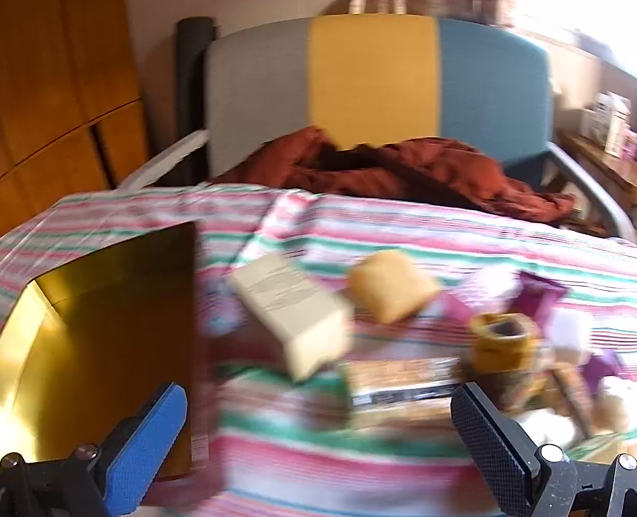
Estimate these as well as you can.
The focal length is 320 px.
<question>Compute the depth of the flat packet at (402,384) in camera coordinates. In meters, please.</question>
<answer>0.201</answer>
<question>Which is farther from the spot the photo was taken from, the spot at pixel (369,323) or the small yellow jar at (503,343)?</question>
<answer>spot at pixel (369,323)</answer>
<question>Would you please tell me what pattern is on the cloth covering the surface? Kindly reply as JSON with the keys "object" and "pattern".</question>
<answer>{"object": "cloth", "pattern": "striped"}</answer>
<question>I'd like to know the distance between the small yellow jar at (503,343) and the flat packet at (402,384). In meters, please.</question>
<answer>0.077</answer>
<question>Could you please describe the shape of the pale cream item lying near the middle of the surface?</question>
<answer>It is a rectangular box shape.</answer>
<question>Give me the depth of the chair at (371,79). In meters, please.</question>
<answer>0.813</answer>
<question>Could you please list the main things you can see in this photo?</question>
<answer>There is a cloth-covered surface with an open container, a pale box and various small packages on it, a seat with a dark red cloth behind it, wooden furniture, and two gripper fingers.</answer>
